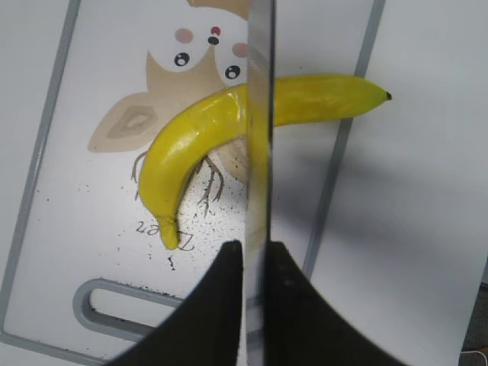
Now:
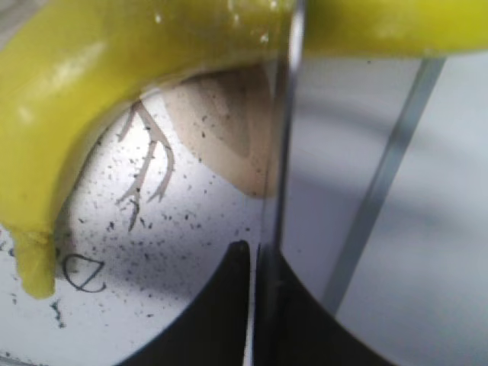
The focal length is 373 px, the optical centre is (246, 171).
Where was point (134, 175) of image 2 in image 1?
[205, 189]
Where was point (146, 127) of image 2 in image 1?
[209, 166]
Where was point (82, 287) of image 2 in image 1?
[183, 248]
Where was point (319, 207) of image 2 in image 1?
[299, 198]
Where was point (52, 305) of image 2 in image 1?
[169, 258]
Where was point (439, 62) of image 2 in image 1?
[350, 118]
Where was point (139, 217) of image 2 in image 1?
[209, 210]
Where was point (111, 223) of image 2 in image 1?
[195, 214]
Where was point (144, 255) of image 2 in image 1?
[212, 229]
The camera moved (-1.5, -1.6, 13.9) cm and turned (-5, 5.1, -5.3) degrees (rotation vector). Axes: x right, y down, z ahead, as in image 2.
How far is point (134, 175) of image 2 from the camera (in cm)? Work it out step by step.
In image 1: (205, 189)
Lens distortion: small
Without the rotation = (205, 189) rotated by (5, -5.1, 5.3) degrees = (171, 151)
Shift in x = 171 - 134 = 37 px
Pixels from centre = 171 - 246 = -75 px
Depth = (focal length · move right - pixels from centre · move ahead) / shift = (373 · (-1.5) - (-75) · 13.9) / 37 = (-559.5 - (-1042.5)) / 37 = 483 / 37 = 13.1 cm
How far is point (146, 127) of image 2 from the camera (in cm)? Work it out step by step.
In image 1: (209, 166)
Lens distortion: small
Without the rotation = (209, 166) rotated by (5, -5.1, 5.3) degrees = (177, 128)
Shift in x = 177 - 146 = 31 px
Pixels from centre = 177 - 246 = -69 px
Depth = (focal length · move right - pixels from centre · move ahead) / shift = (373 · (-1.5) - (-69) · 13.9) / 31 = (-559.5 - (-959.1)) / 31 = 399.6 / 31 = 12.9 cm
